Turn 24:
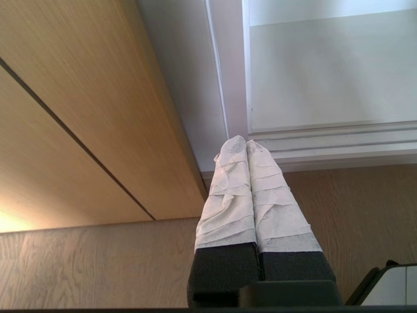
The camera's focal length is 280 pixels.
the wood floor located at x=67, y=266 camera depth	776 mm.
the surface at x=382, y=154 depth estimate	752 mm.
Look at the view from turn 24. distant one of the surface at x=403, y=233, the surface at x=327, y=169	The surface at x=327, y=169.
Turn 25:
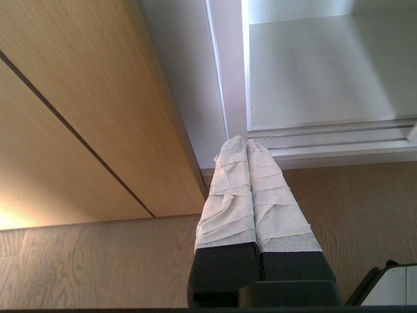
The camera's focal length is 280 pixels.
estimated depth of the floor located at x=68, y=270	767 mm.
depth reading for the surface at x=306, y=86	886 mm.
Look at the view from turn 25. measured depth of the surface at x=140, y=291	718 mm.
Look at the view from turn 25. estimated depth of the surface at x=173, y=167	535 mm.
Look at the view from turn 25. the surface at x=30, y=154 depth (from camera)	473 mm.
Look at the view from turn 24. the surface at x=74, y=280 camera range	754 mm.
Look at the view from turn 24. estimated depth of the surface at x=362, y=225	719 mm.
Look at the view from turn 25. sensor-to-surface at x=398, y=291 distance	433 mm.
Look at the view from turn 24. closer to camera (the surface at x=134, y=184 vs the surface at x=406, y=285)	The surface at x=406, y=285.
